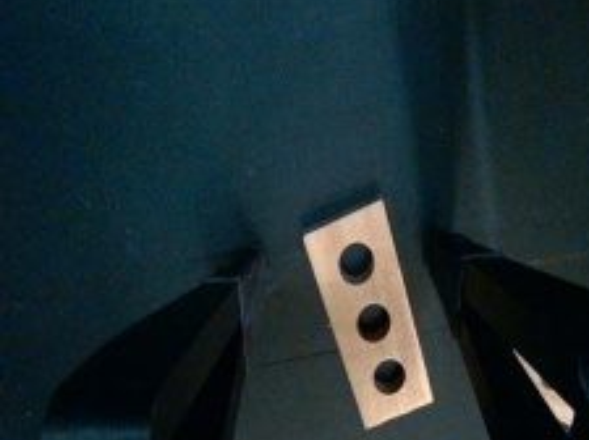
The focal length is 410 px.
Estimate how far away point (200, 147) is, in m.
0.134
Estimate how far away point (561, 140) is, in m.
0.134
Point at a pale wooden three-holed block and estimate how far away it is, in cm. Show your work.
Pixel: (354, 260)
Edges: (334, 327), (406, 303)
Size in pixels = sqrt((406 - 334)^2 + (327 - 303)^2) = 76 px
True size ≈ 2.7 cm
Distance from the camera = focal length * true size / size in pixels = 410 * 2.7 / 76 = 14.6 cm
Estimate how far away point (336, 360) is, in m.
0.158
